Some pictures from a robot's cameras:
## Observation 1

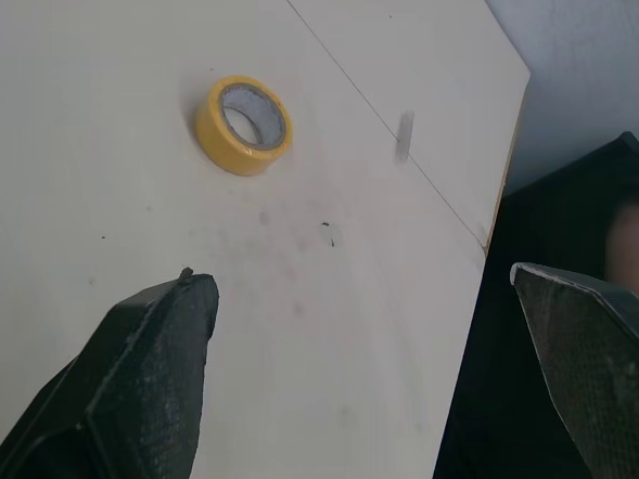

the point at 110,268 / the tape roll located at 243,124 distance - 10.6 cm
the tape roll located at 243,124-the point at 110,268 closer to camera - the point at 110,268
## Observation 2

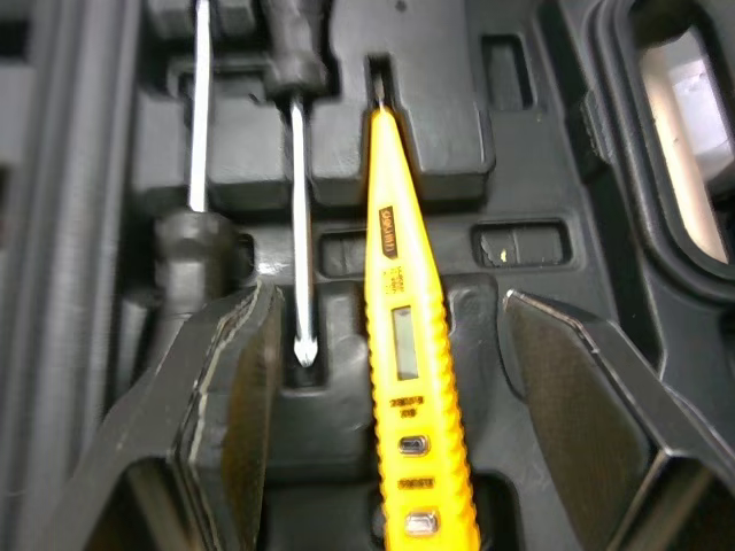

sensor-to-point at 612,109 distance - 12.7 cm
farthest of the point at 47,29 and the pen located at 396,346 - the point at 47,29
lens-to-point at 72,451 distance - 9.6 cm
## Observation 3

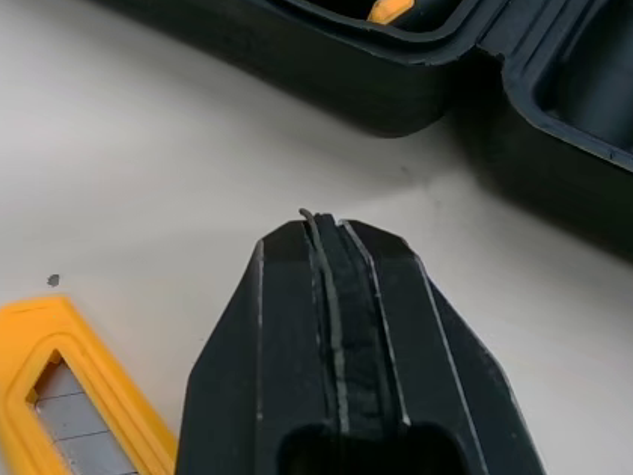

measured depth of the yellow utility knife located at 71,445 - 10.5 cm
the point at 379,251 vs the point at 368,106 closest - the point at 379,251
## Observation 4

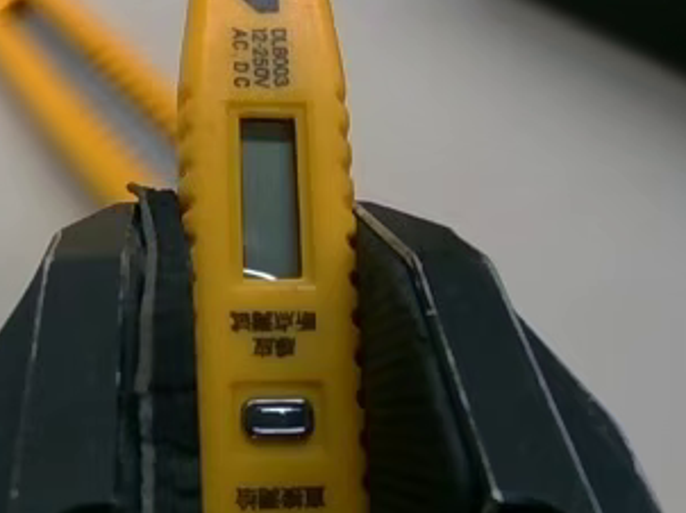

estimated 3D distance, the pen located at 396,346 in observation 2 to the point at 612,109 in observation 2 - 9.2 cm
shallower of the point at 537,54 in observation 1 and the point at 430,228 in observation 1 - the point at 430,228 in observation 1
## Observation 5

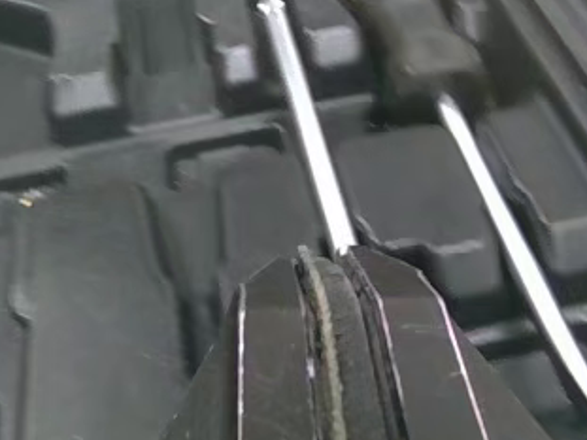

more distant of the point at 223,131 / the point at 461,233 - the point at 223,131
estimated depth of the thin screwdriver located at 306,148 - 13.7 cm
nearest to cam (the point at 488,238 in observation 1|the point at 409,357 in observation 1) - the point at 409,357 in observation 1
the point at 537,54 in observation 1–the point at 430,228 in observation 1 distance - 44.9 cm
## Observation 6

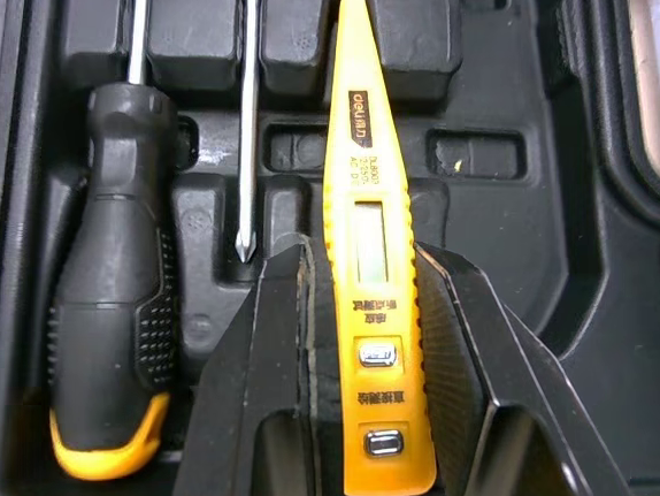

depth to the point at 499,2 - 12.7 cm
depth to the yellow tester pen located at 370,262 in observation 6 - 8.9 cm
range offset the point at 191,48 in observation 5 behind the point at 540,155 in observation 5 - 4.0 cm
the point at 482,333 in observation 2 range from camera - 11.6 cm
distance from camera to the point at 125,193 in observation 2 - 11.6 cm
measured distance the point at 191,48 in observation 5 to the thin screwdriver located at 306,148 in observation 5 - 5.0 cm
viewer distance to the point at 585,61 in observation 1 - 58.3 cm
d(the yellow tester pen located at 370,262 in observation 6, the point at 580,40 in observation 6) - 8.9 cm
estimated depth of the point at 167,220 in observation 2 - 11.7 cm
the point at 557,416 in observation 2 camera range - 8.1 cm
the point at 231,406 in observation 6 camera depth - 5.7 cm
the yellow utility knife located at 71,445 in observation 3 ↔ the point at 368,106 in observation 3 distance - 9.5 cm
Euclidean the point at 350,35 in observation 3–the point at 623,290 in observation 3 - 8.1 cm
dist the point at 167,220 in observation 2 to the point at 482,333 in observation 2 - 8.7 cm
